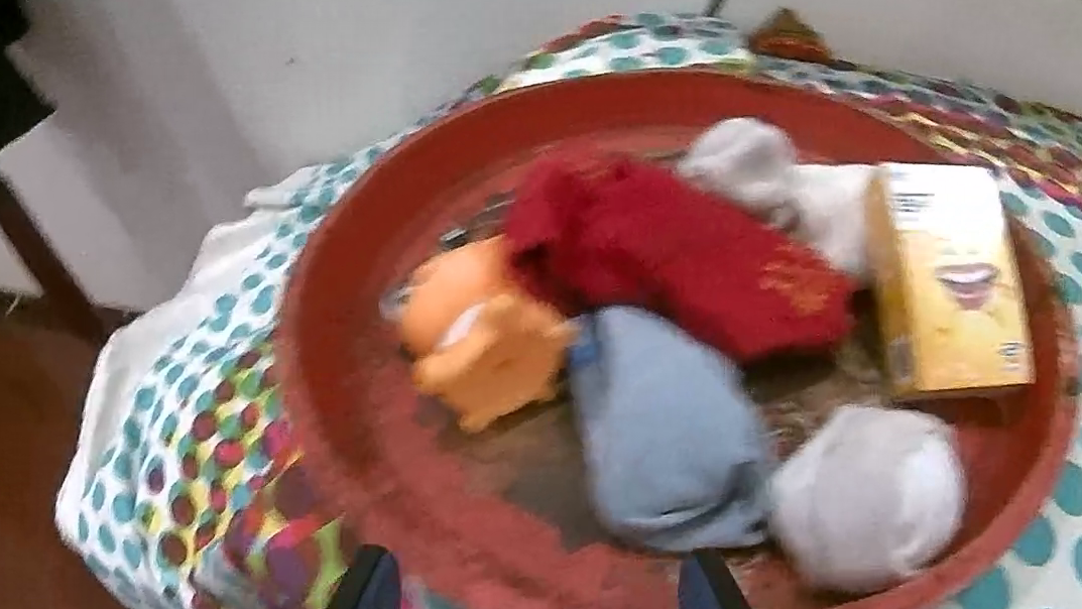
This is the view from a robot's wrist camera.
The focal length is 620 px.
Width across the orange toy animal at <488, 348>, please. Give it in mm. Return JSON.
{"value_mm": 46}
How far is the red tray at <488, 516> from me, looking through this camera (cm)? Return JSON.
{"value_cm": 20.2}
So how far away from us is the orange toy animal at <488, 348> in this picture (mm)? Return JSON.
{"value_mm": 194}
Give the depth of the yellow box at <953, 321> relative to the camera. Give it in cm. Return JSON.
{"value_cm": 17.8}
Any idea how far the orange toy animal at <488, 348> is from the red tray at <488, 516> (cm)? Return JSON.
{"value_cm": 5.6}
